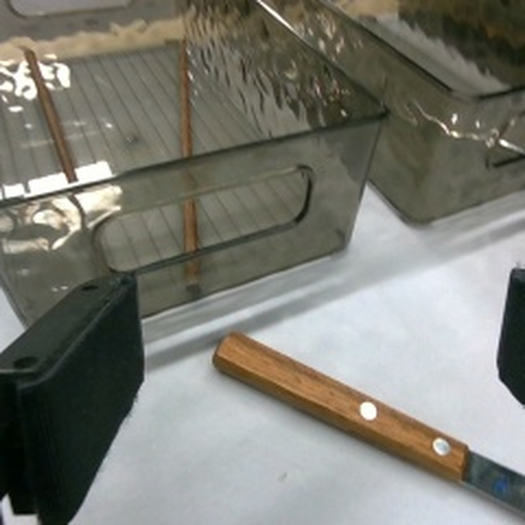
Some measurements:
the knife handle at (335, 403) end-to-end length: 9.7 centimeters
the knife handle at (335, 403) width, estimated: 1.5 centimeters
